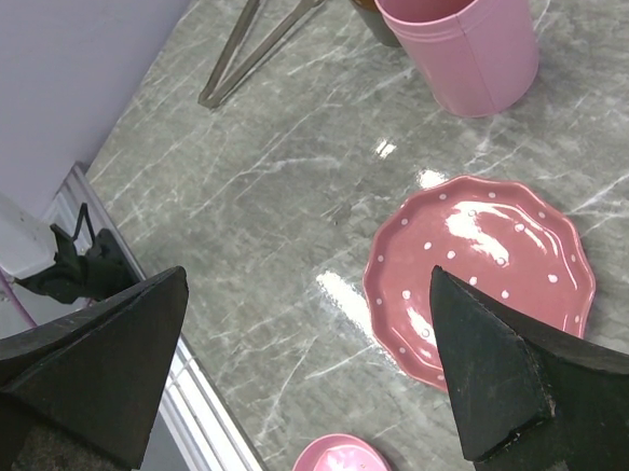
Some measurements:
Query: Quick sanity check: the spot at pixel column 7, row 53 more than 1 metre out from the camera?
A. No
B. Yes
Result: A
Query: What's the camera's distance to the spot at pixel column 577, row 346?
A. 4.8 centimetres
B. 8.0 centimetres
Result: B
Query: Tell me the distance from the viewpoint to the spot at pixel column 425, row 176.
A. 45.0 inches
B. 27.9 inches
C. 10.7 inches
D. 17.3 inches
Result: D
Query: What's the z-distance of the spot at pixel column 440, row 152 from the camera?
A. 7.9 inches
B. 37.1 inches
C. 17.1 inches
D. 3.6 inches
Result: C
